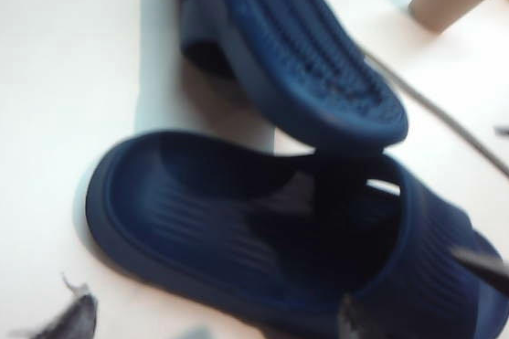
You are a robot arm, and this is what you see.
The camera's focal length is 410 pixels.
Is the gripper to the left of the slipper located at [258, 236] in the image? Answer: yes
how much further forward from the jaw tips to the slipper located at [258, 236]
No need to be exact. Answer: about 0.12 m
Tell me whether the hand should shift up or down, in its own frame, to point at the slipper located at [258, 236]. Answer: down
